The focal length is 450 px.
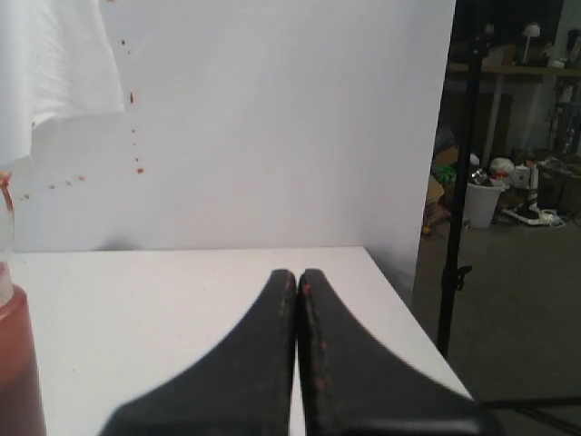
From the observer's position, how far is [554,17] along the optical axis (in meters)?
3.395

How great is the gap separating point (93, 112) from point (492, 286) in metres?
2.050

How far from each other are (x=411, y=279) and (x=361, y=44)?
400 millimetres

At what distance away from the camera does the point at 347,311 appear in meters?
0.093

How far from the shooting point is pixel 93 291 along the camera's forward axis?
587mm

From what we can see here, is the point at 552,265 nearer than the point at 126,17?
No

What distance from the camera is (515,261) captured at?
246.4 cm

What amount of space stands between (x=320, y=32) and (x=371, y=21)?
0.073m

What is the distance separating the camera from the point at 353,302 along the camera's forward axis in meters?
0.584

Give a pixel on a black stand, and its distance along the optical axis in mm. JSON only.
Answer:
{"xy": [458, 182], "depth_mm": 763}

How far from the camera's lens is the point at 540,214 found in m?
3.096

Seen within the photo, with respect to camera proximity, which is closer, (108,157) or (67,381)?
(67,381)

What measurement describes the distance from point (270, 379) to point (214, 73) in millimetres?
605

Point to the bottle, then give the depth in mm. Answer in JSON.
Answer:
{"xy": [16, 364], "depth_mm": 302}

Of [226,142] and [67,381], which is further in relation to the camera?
[226,142]

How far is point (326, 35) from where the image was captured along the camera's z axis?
62.2 centimetres

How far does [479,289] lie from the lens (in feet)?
7.000

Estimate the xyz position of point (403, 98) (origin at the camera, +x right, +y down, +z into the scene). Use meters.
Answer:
(0.168, -0.150, 0.662)

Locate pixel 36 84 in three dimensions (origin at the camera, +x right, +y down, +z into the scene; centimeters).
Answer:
(-31.1, -14.2, 55.7)
